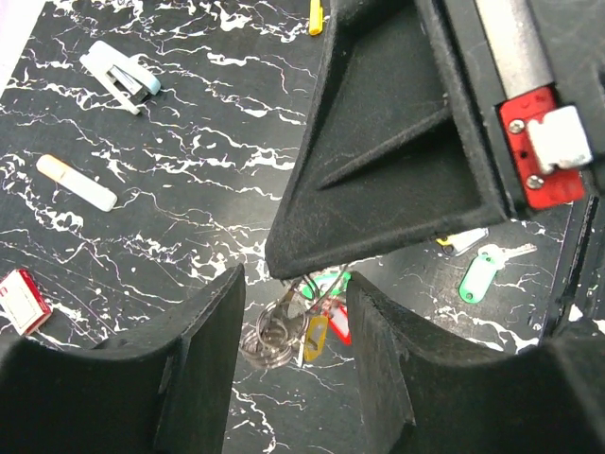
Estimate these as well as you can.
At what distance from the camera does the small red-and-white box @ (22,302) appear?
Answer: The small red-and-white box @ (22,302) is at a depth of 41.9 cm.
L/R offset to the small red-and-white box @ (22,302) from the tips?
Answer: Laterally, the small red-and-white box @ (22,302) lies away from the gripper tips by 31.2 cm to the left.
